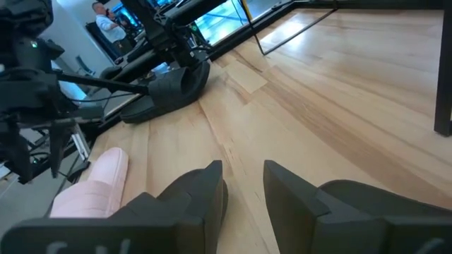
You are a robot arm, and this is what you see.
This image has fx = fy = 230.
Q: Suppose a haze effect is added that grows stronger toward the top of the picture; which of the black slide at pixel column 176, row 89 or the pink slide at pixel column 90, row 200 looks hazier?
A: the black slide
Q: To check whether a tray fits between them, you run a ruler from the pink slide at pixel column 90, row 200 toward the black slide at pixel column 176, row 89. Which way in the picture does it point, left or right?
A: right
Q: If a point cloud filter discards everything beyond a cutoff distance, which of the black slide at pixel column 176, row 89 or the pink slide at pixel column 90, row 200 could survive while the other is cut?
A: the pink slide
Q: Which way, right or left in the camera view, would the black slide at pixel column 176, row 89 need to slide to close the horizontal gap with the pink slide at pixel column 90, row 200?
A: left
